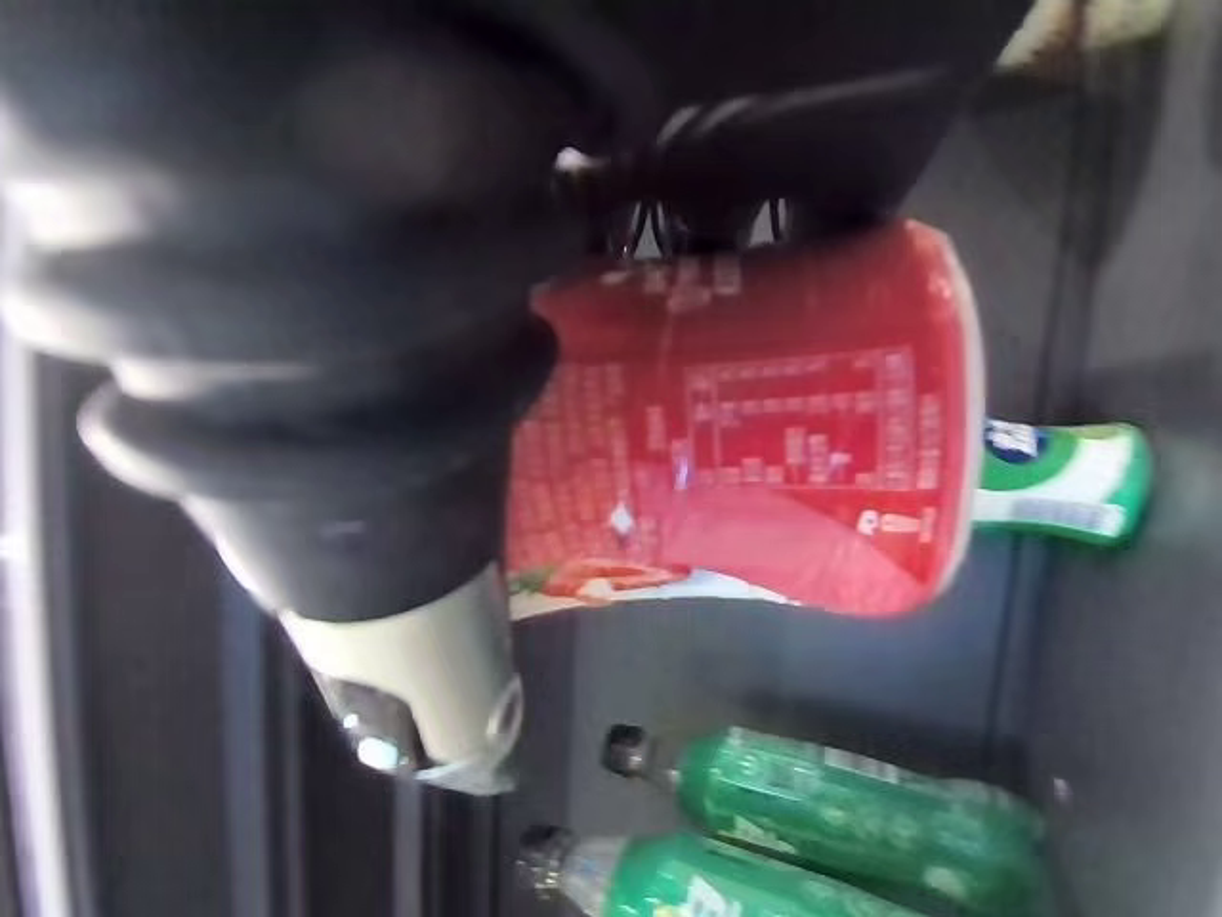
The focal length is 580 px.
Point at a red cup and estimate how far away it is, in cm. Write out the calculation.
Location: (762, 438)
Edges: (739, 577), (760, 249)
Span in the image = √((760 - 739)² + (577 - 249)²) = 329 px
Physical span ≈ 4.8 cm
Depth = focal length · physical span / span in the image = 580 · 4.8 / 329 = 8.5 cm
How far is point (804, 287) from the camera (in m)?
0.080
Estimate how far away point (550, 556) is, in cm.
8.9
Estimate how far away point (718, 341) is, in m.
0.081
